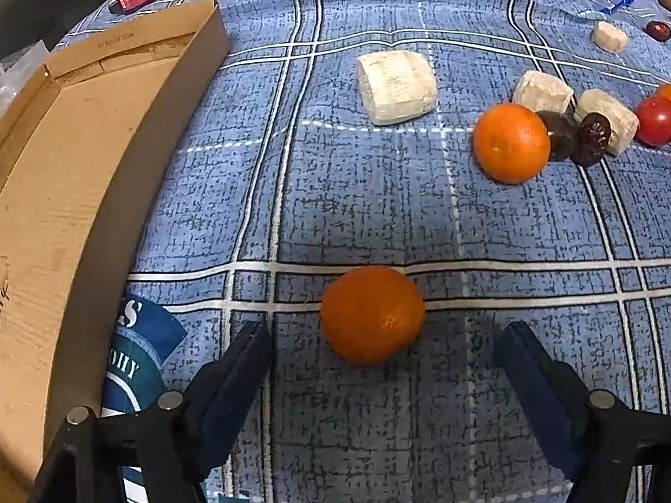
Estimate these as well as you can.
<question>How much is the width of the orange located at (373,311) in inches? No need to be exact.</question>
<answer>1 inch.</answer>
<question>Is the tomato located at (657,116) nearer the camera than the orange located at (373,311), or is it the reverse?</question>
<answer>The orange.</answer>
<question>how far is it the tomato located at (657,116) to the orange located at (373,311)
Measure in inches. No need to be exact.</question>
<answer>7 inches.</answer>
